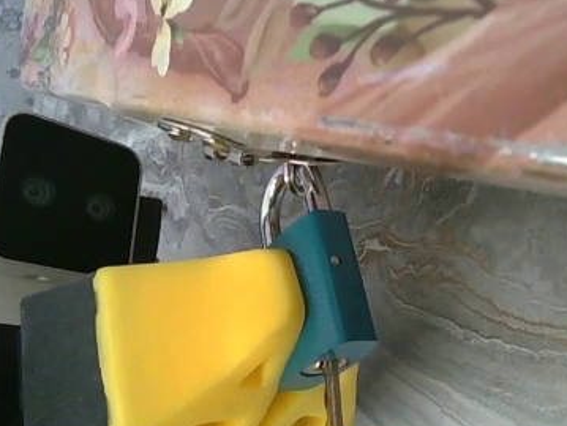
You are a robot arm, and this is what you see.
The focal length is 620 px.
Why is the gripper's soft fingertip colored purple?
The gripper's soft fingertip isn't purple; it is yellow.

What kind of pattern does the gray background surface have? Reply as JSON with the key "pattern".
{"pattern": "marbled swirls"}

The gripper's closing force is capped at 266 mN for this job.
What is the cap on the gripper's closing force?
266 mN

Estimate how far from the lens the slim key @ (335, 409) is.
approx. 4.2 inches

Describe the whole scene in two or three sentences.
A gripper with yellow fingers is at a teal padlock, which hangs from a metal clasp on a box decorated with flowers and berries. A key sticks out of the lock, and a black device with two round lenses is at the left. The surface behind them has a gray marbled look.

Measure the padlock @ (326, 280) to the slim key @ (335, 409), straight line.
approx. 0.9 inches

